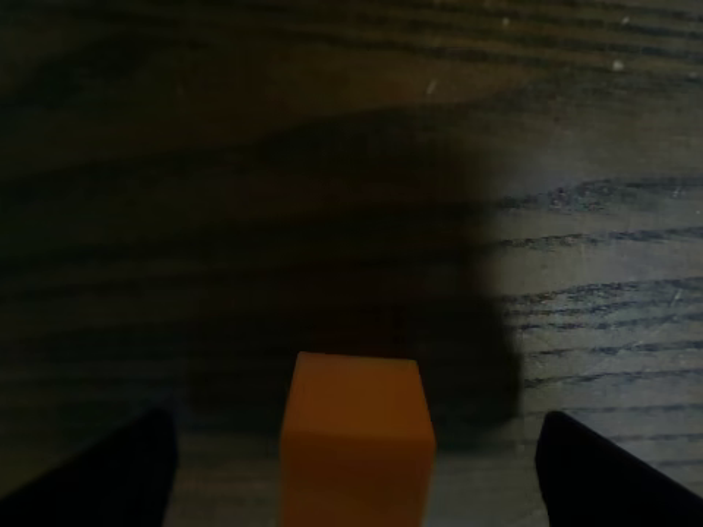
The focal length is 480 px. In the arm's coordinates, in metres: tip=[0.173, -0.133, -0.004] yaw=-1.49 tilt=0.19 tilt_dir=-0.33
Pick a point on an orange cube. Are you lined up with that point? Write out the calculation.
Orange cube: pixel (356, 431)
Spot straight below the gripper: (350, 440)
Error right in the image: about 0.000 m
Error up in the image: about 0.015 m
Image right, in the arm's axes = (cos(yaw), sin(yaw)) = (cos(-1.49), sin(-1.49)) = (0.081, -0.997)
Image up, in the arm's axes = (-sin(yaw), cos(yaw)) = (0.997, 0.081)
Move = error right * image right + error up * image up = 0.000 * (0.081, -0.997) + 0.015 * (0.997, 0.081) = (0.015, 0.001) m
New position = tip + move = (0.173, -0.133) + (0.015, 0.001) = (0.188, -0.132) m
Length of the move = sqrt(0.015^2 + 0.001^2) = 0.015 m
Lined up (within 0.02 m)? 0.015 < 0.02, so yes
